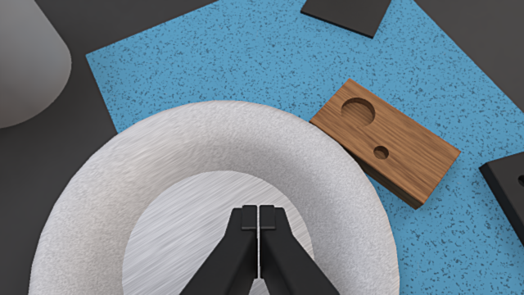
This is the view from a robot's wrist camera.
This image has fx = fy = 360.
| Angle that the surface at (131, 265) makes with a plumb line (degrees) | 90 |
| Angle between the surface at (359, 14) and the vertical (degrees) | 90 |
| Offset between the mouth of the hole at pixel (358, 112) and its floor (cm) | 0.6 |
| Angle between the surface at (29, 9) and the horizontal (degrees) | 89 |
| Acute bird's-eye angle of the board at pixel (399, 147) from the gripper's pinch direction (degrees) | 42 |
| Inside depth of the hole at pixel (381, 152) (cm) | 0.7 |
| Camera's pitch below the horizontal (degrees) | 65 |
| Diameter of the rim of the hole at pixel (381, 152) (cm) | 0.9 |
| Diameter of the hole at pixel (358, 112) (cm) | 2.1 |
